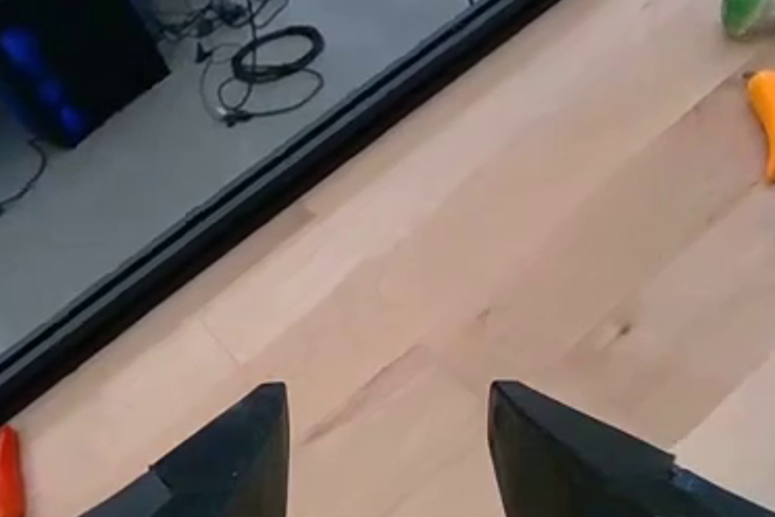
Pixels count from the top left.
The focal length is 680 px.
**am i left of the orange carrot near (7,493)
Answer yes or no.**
No.

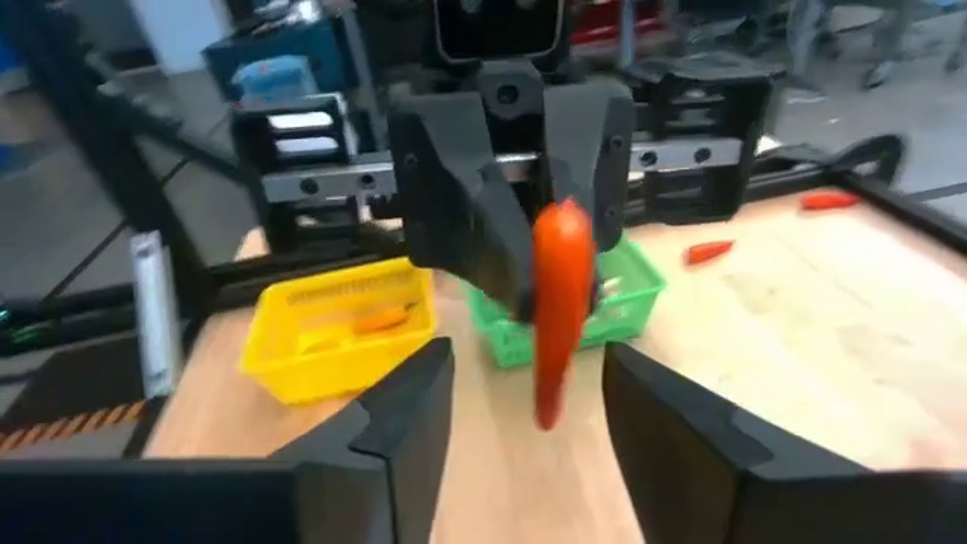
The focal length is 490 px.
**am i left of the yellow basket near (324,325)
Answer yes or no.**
No.

